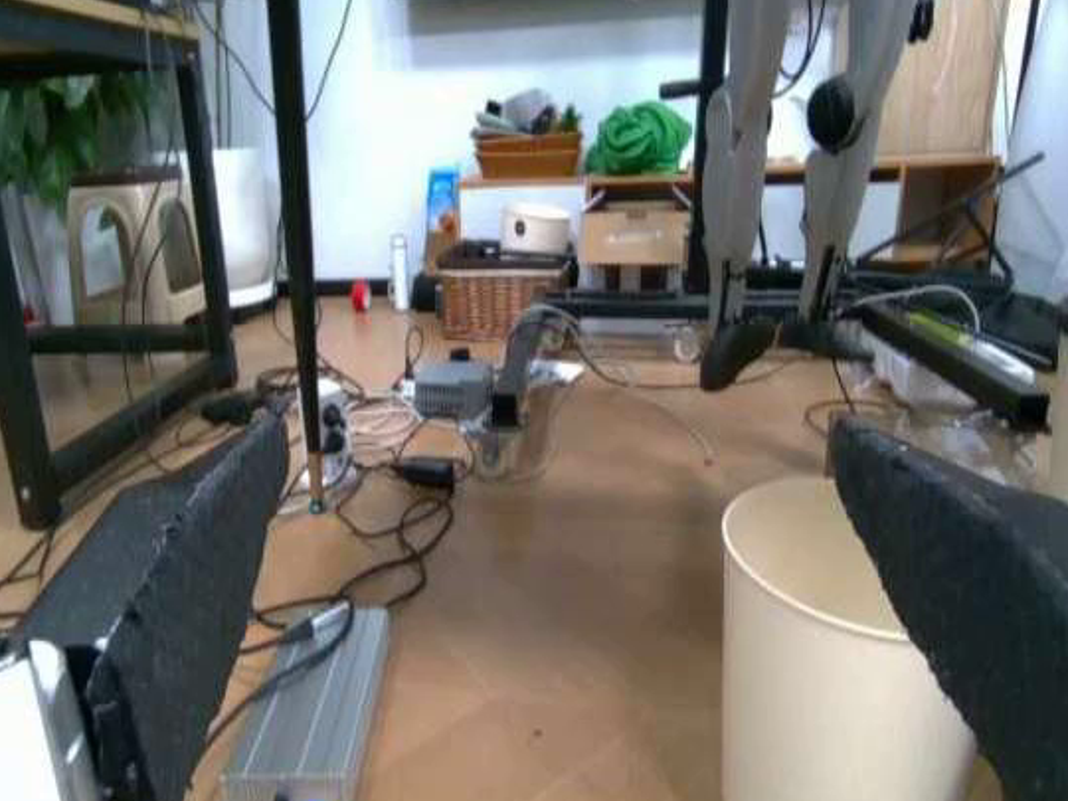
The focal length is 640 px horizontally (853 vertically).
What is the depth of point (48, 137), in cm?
236.9
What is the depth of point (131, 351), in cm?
189.0
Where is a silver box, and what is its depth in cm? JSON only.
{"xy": [303, 740], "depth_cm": 71.2}
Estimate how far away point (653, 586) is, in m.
1.02
